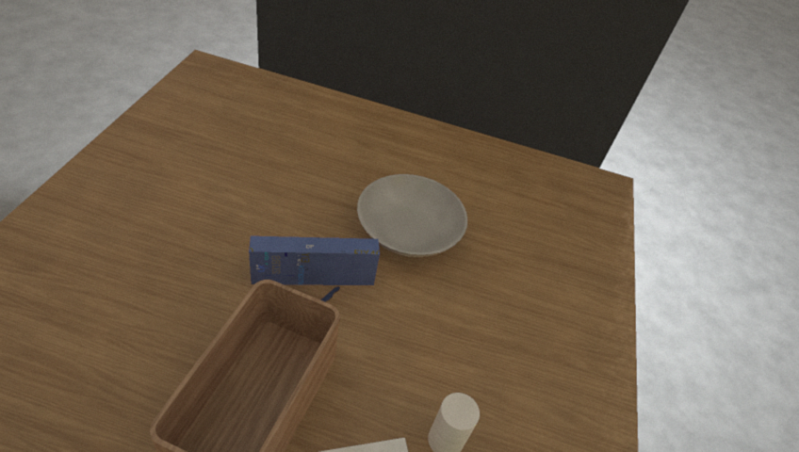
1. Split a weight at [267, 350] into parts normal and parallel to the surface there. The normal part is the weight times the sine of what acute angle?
90°
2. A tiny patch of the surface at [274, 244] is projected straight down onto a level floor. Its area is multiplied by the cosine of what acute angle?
0°
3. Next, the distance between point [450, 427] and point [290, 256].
250 millimetres
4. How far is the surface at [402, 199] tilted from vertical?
53°
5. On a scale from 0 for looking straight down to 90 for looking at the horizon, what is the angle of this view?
44°
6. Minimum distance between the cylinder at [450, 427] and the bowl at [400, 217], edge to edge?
191 millimetres
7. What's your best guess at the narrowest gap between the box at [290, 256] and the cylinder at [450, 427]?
180 millimetres
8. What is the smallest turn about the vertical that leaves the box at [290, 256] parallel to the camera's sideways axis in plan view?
6°
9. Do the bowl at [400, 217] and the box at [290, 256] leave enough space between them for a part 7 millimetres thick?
yes
